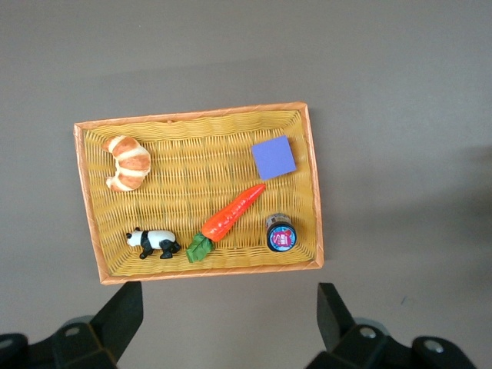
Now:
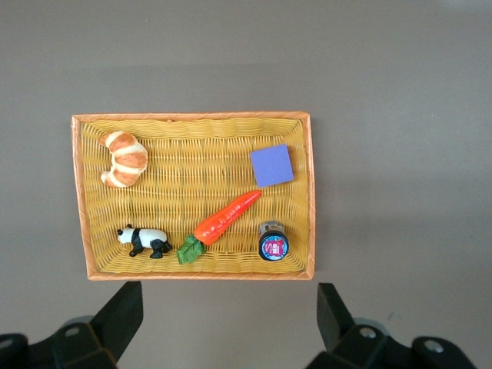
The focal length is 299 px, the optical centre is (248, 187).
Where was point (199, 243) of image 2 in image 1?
[207, 240]
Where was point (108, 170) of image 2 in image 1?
[113, 175]
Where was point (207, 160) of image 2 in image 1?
[209, 158]
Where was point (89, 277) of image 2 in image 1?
[102, 281]
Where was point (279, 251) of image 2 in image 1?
[287, 242]
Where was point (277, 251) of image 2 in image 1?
[285, 242]
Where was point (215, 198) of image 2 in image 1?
[220, 195]
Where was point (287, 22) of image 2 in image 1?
[278, 16]
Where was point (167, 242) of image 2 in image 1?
[176, 242]
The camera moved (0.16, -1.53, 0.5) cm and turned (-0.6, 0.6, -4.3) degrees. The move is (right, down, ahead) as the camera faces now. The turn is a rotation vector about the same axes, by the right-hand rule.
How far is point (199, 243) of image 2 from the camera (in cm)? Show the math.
Match in image 1: (207, 240)
Lens distortion: small
With the camera's turn undone = (207, 240) rotated by (0.6, -0.6, 4.3) degrees = (200, 234)
Parallax in y = 234 - 243 = -9 px, too small to triangulate
Estimated depth ≈ 53.9 cm
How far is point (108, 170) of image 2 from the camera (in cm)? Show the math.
Match in image 1: (113, 175)
Lens distortion: small
With the camera's turn undone = (113, 175) rotated by (0.6, -0.6, 4.3) degrees = (111, 162)
Parallax in y = 162 - 170 = -8 px, too small to triangulate
Estimated depth ≈ 54.7 cm
